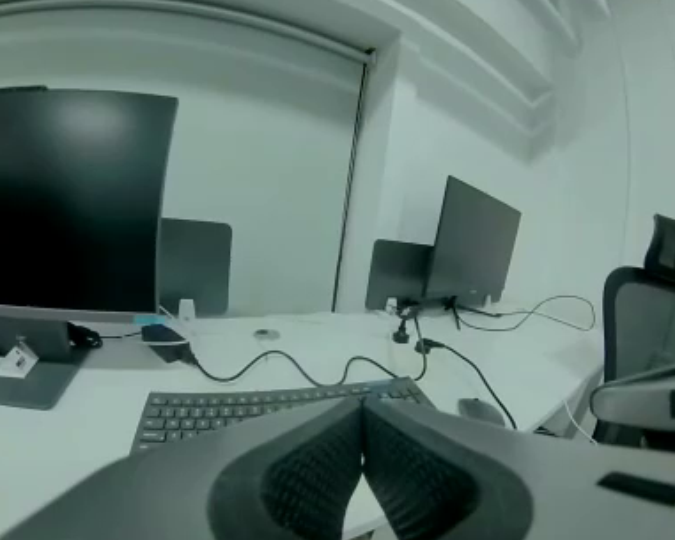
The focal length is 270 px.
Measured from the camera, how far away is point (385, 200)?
864 mm

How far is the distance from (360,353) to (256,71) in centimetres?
96.9

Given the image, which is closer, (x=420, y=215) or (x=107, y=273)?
(x=107, y=273)

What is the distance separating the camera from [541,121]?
114.8 cm

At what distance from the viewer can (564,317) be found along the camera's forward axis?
109.5 centimetres

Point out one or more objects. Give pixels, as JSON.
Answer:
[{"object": "keyboard", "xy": [257, 409]}]

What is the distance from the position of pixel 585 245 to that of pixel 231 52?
1746 millimetres

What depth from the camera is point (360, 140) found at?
3.231ft

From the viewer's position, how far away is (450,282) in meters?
0.810

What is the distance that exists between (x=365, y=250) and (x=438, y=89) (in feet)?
2.379

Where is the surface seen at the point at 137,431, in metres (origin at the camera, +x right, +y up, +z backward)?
(-0.240, -0.190, -0.250)

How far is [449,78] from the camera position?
36.09 inches

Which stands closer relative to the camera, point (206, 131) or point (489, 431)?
point (489, 431)

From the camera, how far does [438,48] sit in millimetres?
863

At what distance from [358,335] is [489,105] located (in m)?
1.220

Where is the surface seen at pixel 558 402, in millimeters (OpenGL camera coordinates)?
(440, -270, -403)

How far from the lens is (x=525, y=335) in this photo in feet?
2.575

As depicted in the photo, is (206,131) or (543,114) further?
(543,114)
